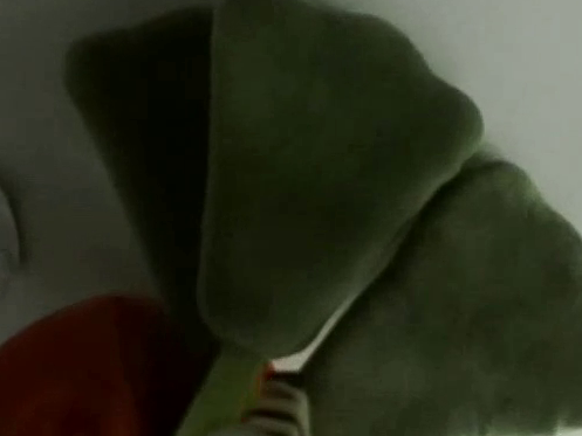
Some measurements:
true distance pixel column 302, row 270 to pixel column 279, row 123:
3.0 cm.
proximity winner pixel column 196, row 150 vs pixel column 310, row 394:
Pixel column 310, row 394.
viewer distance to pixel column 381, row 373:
16.8 cm.
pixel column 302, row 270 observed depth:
17.0 cm.
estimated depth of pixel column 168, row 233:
19.1 cm.
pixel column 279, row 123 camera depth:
17.5 cm.
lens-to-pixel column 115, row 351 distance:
18.4 cm.
